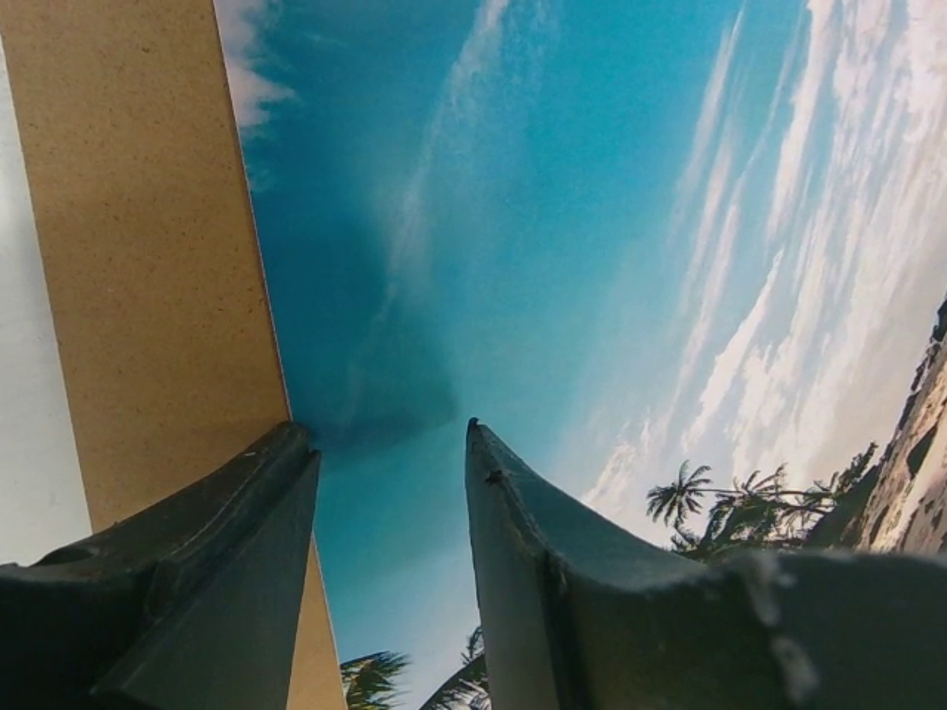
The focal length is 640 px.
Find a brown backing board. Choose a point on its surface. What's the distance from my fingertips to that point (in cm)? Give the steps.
Where the fingertips would meet: at (385, 436), depth ≈ 14.9 cm
Brown backing board: at (113, 59), depth ≈ 11.0 cm
Forward = object depth - fingertip depth = 11.0 - 14.9 = -3.9 cm
Right of the fingertips ≈ -4.6 cm
Down from the fingertips ≈ -7.0 cm
Distance = √(forward² + right² + down²) = √((-3.9)² + (-4.6)² + (-7.0)²) = 9.2 cm
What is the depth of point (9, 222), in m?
0.12
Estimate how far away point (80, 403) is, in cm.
13.8
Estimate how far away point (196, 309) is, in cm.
13.5
